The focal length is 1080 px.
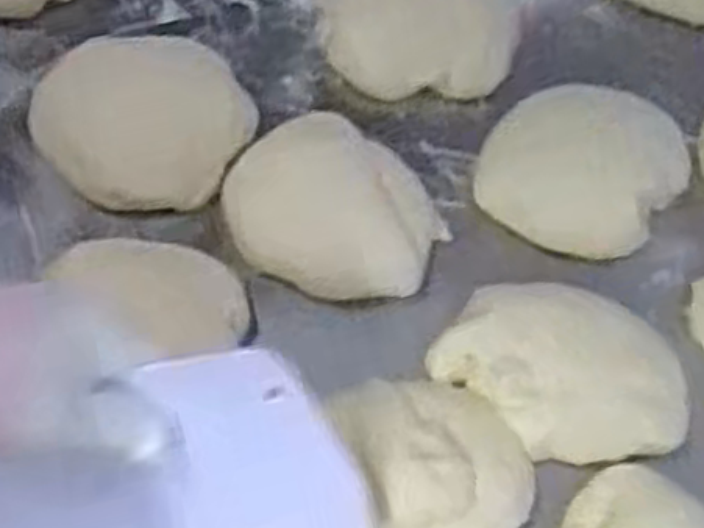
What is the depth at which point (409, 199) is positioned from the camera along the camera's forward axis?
0.633 m

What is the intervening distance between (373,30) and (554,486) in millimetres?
302

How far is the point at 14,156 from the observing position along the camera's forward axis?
64.0 cm

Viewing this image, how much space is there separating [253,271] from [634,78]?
0.287m

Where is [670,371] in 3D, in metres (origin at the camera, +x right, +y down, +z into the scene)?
(0.175, 0.061, 0.627)

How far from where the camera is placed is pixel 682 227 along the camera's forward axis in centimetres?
68.9

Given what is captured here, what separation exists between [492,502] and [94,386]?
0.235 m

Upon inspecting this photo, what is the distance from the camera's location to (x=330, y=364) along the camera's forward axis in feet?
2.012

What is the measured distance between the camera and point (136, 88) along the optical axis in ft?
2.107

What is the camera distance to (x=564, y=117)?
0.680 m

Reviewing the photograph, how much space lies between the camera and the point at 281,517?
0.511 m

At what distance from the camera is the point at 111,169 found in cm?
62.9

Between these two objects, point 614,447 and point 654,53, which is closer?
point 614,447

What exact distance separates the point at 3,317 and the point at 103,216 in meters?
0.198

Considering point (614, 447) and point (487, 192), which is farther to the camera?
point (487, 192)

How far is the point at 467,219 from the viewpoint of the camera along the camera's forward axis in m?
0.670

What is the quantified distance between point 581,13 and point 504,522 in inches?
13.61

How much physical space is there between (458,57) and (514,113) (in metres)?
0.049

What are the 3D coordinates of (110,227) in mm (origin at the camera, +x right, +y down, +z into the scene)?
(-142, -22, 630)

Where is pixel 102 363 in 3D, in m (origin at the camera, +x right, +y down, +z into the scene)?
(-0.107, 0.042, 0.453)
